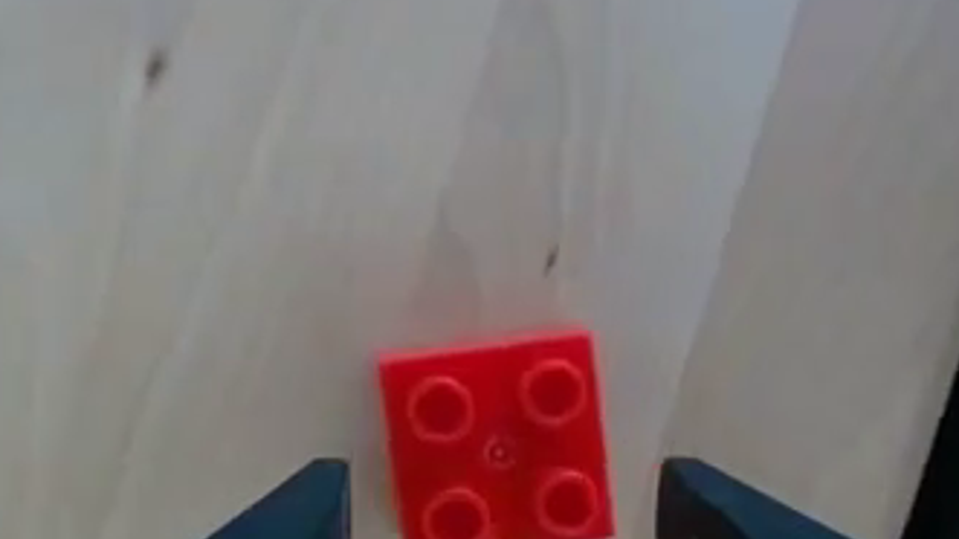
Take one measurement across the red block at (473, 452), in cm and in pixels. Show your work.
Physical size ~ 3.2 cm
Endpoints: (393, 463), (600, 435)
Size in the image = sqrt((600 - 393)**2 + (463 - 435)**2) = 209 px
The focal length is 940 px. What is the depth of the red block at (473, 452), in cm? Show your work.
Depth = focal length * physical size / size in the image = 940 * 3.2 / 209 = 14.4 cm
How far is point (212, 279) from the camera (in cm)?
15.3
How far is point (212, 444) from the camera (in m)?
0.156
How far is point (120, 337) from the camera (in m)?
0.152
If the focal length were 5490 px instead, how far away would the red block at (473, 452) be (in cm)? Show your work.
Depth = focal length * physical size / size in the image = 5490 * 3.2 / 209 = 84.1 cm
